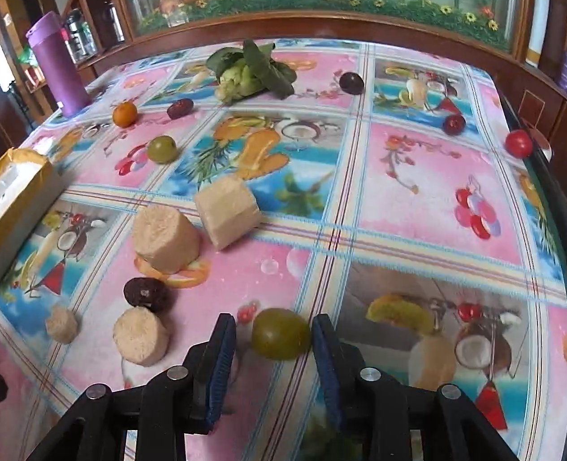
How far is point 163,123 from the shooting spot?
26.7 cm

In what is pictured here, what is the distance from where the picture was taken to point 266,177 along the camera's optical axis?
0.632 feet

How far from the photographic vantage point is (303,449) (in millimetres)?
91

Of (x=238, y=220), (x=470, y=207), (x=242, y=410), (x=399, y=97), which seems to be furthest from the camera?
(x=399, y=97)

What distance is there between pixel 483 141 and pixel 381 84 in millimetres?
132

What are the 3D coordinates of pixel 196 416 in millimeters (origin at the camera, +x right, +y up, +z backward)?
(-23, -50, -59)

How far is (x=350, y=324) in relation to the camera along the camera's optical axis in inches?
4.93

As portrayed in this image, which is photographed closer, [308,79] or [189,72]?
[308,79]

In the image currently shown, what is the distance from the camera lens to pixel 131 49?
104.3 cm

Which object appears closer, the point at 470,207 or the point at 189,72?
the point at 470,207

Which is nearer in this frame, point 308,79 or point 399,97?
point 399,97

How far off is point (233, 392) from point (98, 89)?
605 millimetres

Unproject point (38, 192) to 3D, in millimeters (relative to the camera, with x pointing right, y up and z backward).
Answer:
(-229, 42, -181)

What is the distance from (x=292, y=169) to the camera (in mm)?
196

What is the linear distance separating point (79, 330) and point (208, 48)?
1.483 ft

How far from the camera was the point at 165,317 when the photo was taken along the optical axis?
133 millimetres

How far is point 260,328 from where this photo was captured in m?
0.11

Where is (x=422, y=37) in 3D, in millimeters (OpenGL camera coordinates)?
(528, 730, -748)

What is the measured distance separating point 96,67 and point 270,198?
1541 mm

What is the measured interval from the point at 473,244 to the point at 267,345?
0.14 meters

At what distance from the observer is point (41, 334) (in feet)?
0.41

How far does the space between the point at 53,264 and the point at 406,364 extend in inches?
9.79

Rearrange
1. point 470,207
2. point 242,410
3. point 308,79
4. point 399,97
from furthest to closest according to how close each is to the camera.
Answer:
point 308,79, point 399,97, point 470,207, point 242,410
